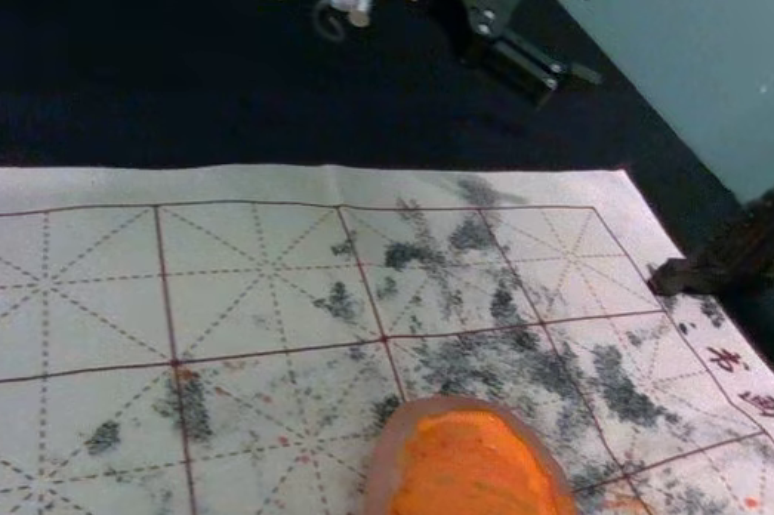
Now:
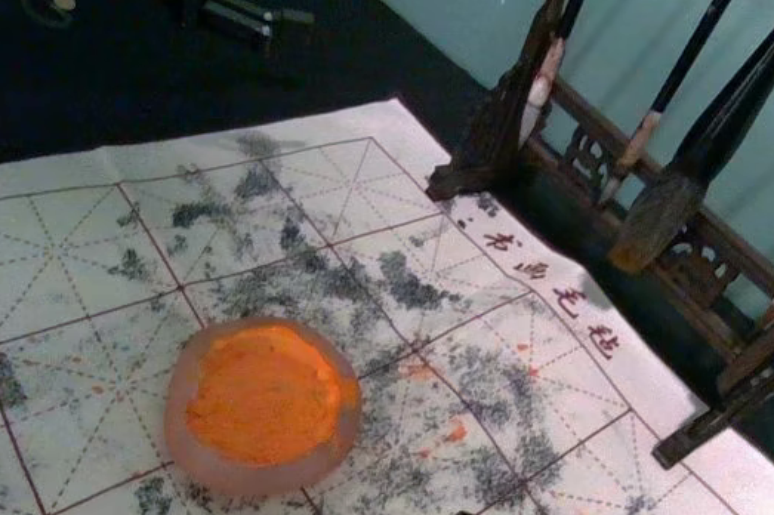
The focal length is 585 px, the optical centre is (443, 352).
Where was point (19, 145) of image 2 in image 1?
[253, 148]
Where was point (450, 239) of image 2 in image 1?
[670, 343]
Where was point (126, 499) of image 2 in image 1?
out of view
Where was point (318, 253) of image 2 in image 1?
[530, 330]
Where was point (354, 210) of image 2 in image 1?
[570, 288]
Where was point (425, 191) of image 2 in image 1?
[647, 281]
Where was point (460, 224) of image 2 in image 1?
[682, 328]
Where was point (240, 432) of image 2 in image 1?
out of view
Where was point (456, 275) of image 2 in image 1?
[675, 391]
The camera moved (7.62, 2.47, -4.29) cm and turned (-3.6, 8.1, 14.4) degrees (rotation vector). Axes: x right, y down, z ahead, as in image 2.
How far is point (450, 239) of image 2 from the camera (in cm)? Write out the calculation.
In image 1: (670, 343)
Lens distortion: small
With the camera's turn undone = (670, 343) rotated by (3.6, -8.1, -14.4) degrees = (568, 264)
Shift in x = 568 - 450 = 118 px
Pixels from centre = 568 - 443 = 125 px
Depth = (focal length * move right - pixels from centre * move ahead) / shift = (585 * 7.62 - 125 * (-4.29)) / 118 = (4457.7 - (-536.25)) / 118 = 4993.95 / 118 = 42.3 cm
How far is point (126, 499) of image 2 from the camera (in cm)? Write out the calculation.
In image 1: out of view, so can't triangulate
Depth by eye ~ 25.6 cm
